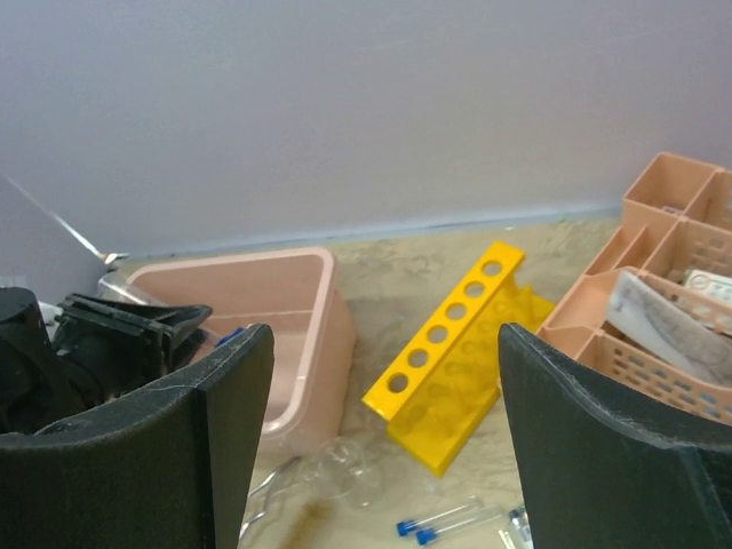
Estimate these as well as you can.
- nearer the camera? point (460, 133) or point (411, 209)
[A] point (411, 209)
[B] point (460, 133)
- [B]
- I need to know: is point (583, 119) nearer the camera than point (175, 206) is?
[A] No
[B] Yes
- [B]
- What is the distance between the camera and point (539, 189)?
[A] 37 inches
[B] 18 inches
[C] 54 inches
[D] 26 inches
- [D]
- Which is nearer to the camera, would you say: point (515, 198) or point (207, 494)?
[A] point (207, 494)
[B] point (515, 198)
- [A]
